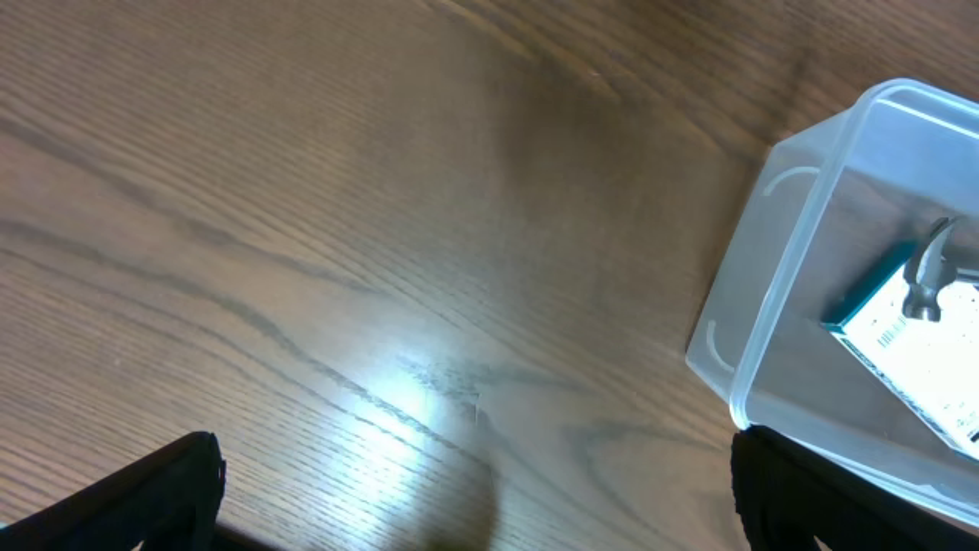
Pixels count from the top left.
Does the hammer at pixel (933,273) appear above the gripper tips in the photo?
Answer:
Yes
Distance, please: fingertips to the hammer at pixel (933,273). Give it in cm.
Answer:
34.0 centimetres
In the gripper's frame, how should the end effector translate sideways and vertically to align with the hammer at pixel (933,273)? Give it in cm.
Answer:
Right by 26.9 centimetres / down by 5.8 centimetres
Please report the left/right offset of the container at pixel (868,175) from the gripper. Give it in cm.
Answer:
Right by 24.8 centimetres
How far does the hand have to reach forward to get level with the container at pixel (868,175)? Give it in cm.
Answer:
25.2 centimetres
